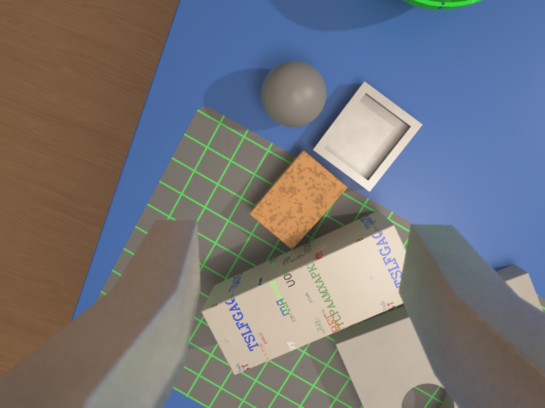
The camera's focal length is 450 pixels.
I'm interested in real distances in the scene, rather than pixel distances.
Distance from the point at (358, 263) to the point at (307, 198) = 7.6 centimeters
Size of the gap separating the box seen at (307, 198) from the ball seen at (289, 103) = 2.1 centimeters
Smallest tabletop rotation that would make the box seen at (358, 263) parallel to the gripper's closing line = 27°
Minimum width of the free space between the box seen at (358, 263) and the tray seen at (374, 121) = 2.3 centimeters
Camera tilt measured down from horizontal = 80°
